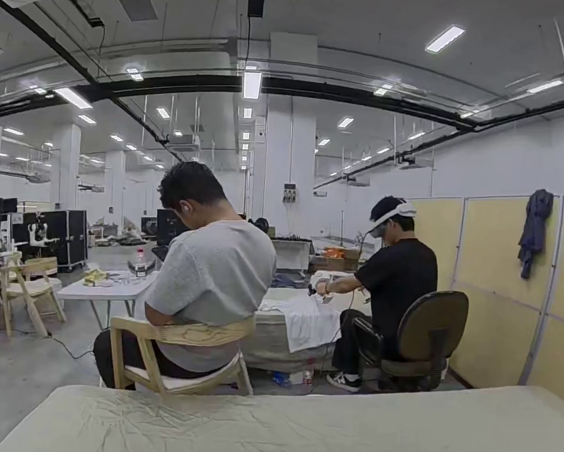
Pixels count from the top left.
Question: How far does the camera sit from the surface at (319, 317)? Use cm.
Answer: About 199.5 cm

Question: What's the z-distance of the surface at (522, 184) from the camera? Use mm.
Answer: About 6805 mm

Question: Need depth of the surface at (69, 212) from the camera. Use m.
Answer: About 5.566 m

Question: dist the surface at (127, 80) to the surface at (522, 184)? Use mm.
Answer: About 8906 mm

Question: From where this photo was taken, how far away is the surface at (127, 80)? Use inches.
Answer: About 223.0 in

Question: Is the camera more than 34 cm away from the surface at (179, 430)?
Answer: Yes

